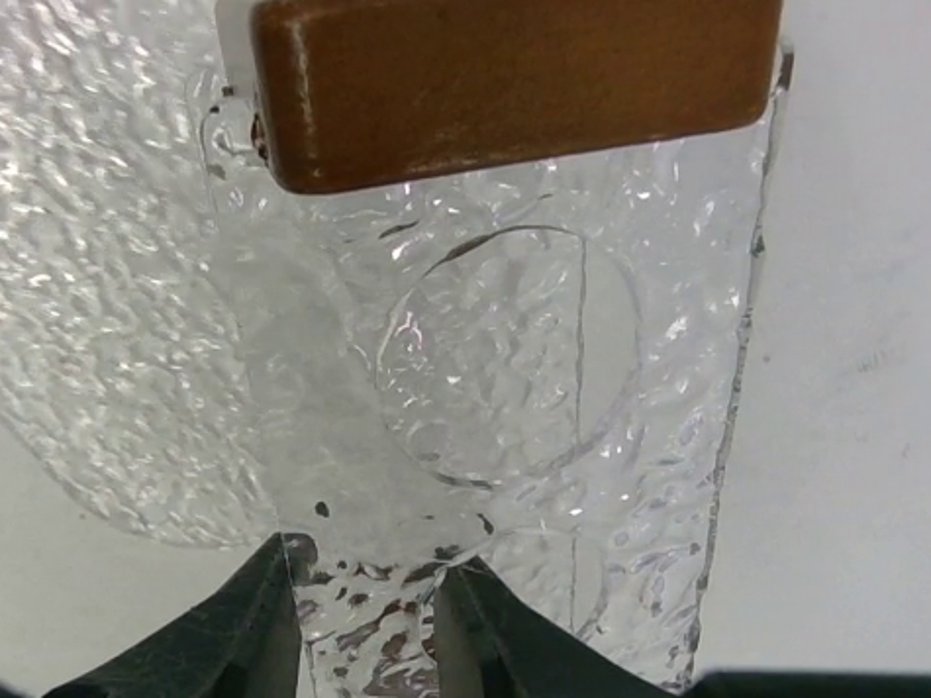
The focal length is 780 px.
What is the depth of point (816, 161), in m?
0.241
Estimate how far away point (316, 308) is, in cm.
10.7
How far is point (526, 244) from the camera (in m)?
0.116
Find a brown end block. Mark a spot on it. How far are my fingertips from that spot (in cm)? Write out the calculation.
Where the fingertips would meet: pixel (366, 555), depth: about 14.9 cm
Brown end block: pixel (389, 87), depth: about 8.2 cm
Ahead = object depth - fingertip depth = 8.2 - 14.9 = -6.7 cm
Right of the fingertips: about 0.4 cm
Down from the fingertips: about -5.8 cm
Straight-line distance = sqrt(ahead^2 + right^2 + down^2) = sqrt((-6.7)^2 + 0.4^2 + (-5.8)^2) = 8.9 cm
